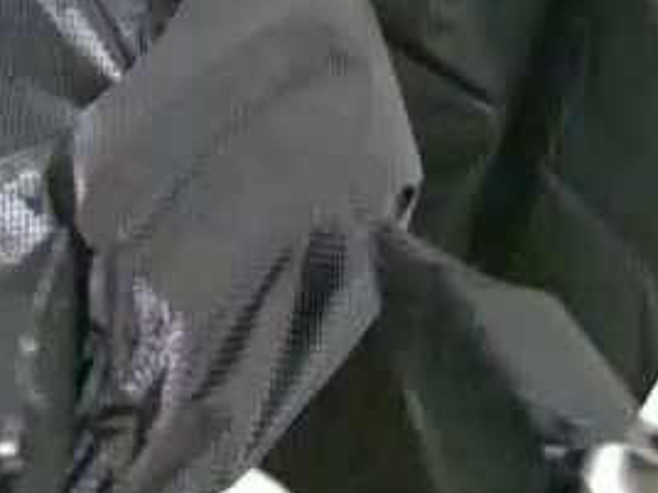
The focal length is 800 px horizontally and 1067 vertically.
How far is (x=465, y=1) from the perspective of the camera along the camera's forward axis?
0.397 m

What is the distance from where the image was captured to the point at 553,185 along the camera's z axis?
395mm

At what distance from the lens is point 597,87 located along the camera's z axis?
382 millimetres

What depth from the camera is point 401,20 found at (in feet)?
1.327

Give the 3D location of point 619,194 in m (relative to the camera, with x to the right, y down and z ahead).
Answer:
(0.122, -0.016, 0.384)

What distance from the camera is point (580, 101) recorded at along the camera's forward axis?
38.6cm

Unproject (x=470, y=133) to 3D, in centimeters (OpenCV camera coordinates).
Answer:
(6.3, -4.0, 40.4)

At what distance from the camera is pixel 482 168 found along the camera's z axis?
406 millimetres

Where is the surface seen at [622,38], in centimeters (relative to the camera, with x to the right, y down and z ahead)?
(12.0, -6.6, 37.7)

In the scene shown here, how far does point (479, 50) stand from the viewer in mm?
398

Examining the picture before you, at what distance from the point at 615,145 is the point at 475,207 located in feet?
0.205

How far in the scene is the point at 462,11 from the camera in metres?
0.398

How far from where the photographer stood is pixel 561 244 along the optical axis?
0.396 meters
